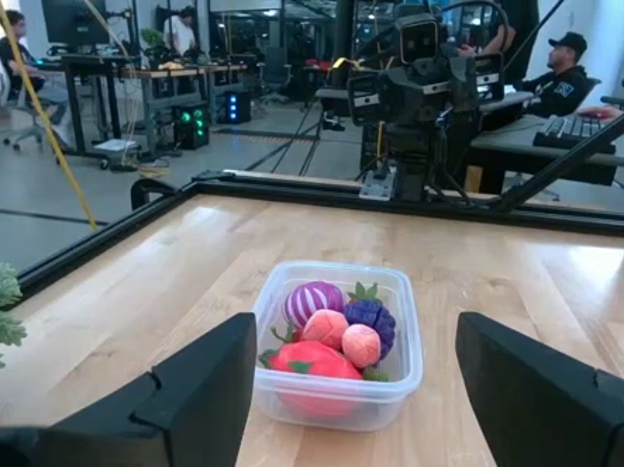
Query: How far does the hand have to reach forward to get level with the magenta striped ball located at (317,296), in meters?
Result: 0.248 m
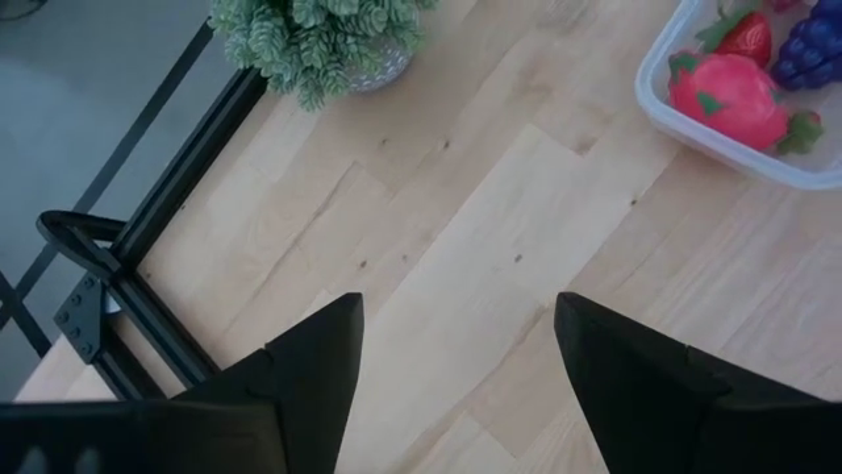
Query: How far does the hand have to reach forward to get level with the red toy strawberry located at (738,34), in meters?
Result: 0.184 m
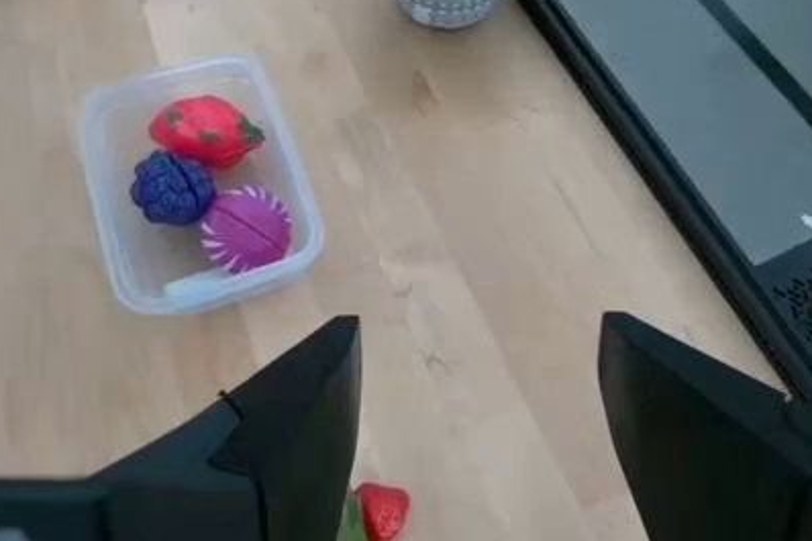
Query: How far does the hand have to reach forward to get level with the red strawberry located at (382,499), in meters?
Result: 0.178 m
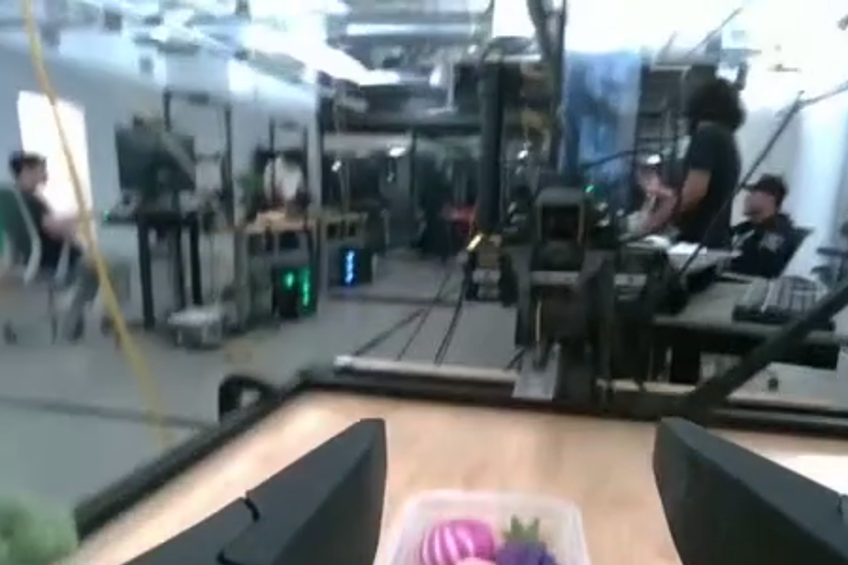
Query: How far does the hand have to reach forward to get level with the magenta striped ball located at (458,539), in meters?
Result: 0.226 m
